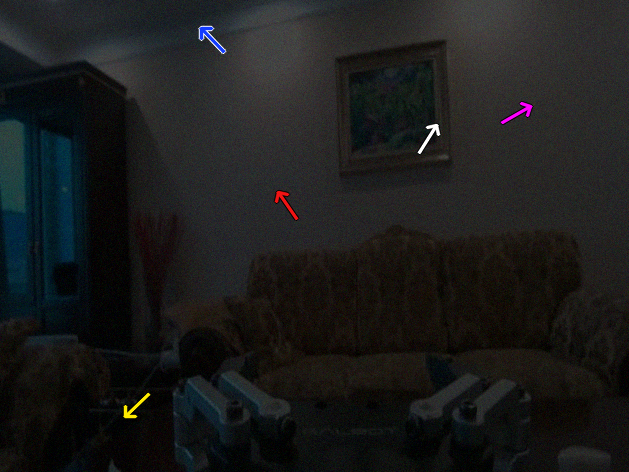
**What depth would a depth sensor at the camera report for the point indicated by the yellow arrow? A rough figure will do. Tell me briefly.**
Roughly 1.9 metres.

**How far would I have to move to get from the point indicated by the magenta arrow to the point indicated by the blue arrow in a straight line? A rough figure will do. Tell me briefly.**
2.5 metres

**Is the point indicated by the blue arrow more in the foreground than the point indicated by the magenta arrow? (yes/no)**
no

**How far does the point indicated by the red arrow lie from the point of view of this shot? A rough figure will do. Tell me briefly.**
2.6 metres, roughly.

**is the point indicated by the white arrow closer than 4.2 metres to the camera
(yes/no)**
yes

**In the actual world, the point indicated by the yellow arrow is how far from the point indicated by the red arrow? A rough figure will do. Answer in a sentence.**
It comes to 1.5 metres.

